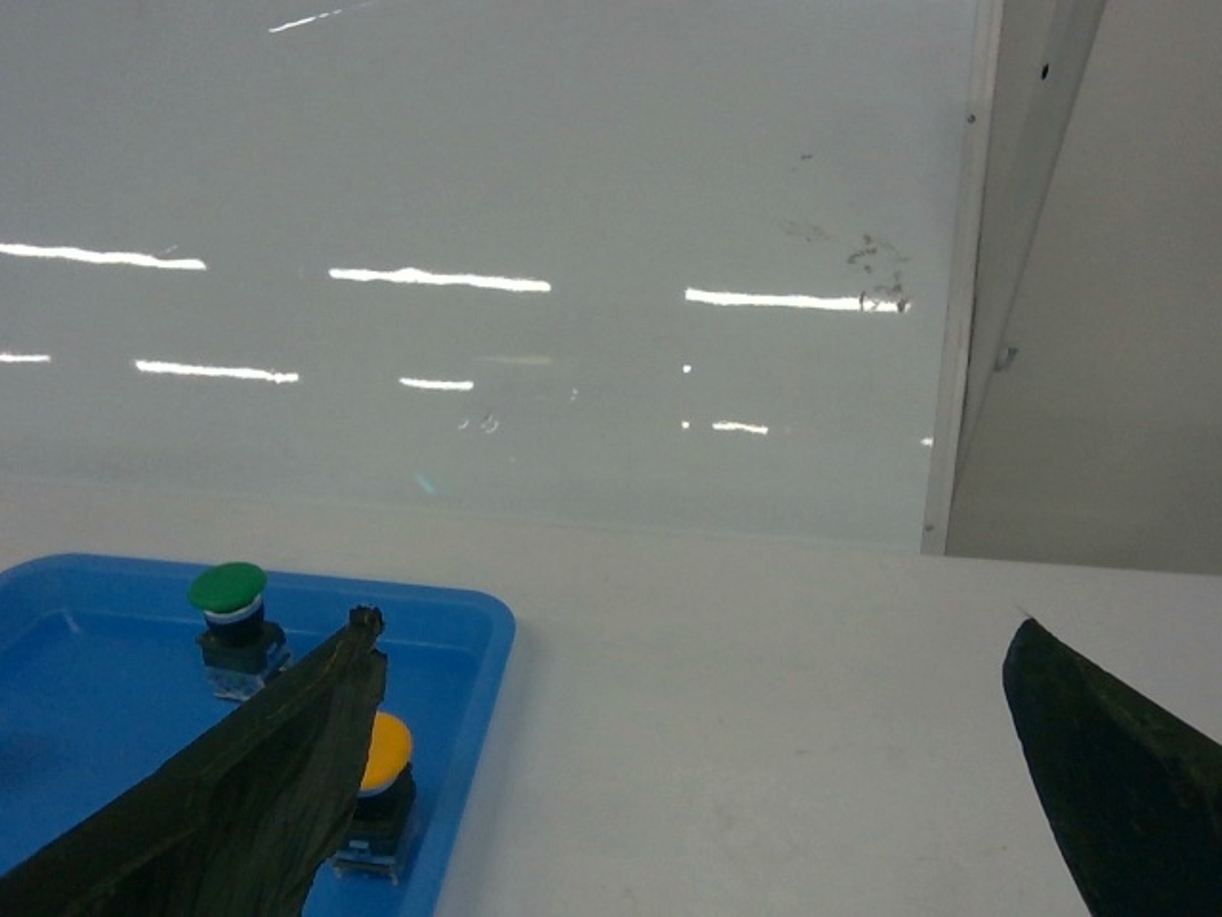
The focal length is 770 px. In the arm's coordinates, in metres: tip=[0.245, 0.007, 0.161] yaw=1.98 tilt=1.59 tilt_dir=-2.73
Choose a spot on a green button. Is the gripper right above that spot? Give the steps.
Green button: pixel (226, 587)
Spot straight below the gripper: below the image
Offset right in the image ≈ -0.217 m
Offset up in the image ≈ 0.242 m
Image right, in the arm's axes = (cos(yaw), sin(yaw)) = (cos(1.98), sin(1.98)) = (-0.398, 0.917)
Image up, in the arm's axes = (-sin(yaw), cos(yaw)) = (-0.917, -0.398)
Move = offset right × image right + offset up × image up = -0.217 × (-0.398, 0.917) + 0.242 × (-0.917, -0.398) = (-0.136, -0.295) m
New position = tip + move = (0.245, 0.007) + (-0.136, -0.295) = (0.109, -0.288) m
Length of the move = √((-0.136)² + (-0.295)²) = 0.325 m
Lined up (within 0.02 m)? 0.325 ≥ 0.02, so no
